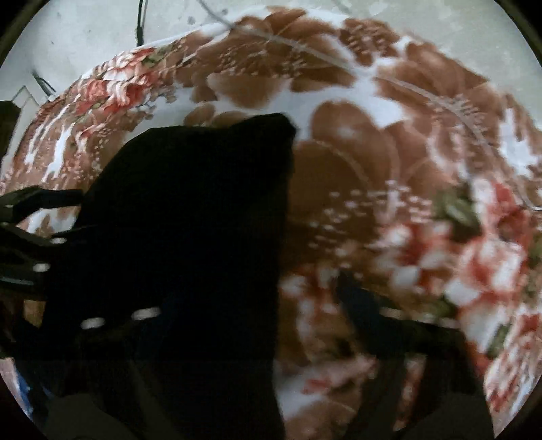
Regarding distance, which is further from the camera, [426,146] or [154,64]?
[154,64]

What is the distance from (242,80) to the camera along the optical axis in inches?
6.41

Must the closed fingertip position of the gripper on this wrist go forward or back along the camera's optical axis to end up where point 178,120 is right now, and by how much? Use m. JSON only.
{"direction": "forward", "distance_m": 0.041}

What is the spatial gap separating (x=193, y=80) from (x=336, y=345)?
10.76 inches

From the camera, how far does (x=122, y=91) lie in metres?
0.205

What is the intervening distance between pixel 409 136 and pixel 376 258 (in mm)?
101

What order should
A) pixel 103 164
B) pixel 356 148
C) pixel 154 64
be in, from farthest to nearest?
pixel 154 64 → pixel 103 164 → pixel 356 148

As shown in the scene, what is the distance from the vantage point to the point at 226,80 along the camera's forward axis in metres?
0.169

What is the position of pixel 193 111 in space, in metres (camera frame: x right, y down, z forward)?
(-0.073, -0.101, 0.168)

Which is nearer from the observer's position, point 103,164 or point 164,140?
point 164,140

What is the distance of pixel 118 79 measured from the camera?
0.225 metres

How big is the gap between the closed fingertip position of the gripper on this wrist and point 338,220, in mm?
57

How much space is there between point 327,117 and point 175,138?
0.109m

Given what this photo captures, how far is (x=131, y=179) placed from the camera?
0.114m

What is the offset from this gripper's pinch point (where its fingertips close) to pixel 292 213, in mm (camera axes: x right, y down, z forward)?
(13, -41, 13)

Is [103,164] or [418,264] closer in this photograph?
[418,264]

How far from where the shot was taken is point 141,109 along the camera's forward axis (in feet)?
0.611

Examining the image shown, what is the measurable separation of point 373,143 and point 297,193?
0.070 meters

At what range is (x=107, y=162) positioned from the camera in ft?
0.562

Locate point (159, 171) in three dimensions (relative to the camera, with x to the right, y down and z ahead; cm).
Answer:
(-6.9, -2.9, 11.3)

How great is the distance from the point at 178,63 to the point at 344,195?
0.903 ft

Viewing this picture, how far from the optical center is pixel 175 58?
211mm

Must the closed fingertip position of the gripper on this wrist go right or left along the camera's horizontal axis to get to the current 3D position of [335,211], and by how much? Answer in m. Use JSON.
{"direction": "right", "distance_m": 0.043}

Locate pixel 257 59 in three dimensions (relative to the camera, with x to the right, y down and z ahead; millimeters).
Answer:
(-14, -166, 170)

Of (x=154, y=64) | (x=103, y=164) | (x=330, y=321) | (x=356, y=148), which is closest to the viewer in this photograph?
(x=330, y=321)

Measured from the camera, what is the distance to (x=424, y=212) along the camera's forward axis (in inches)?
4.78

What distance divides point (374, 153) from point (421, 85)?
117mm
